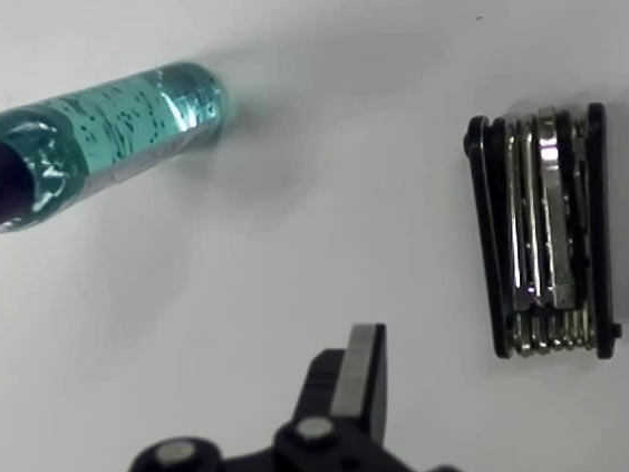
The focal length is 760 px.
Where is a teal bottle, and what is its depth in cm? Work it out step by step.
Position in the image: (84, 144)
Opposite edges: (34, 102), (82, 199)
Apparent span = sqrt((82 - 34)**2 + (199 - 102)**2) = 108 px
Actual span ~ 3.0 cm
Distance from the camera = focal length * actual span / apparent span = 760 * 3.0 / 108 = 21.1 cm
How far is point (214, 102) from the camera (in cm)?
28.6
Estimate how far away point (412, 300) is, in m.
0.30
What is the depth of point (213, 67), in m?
0.29
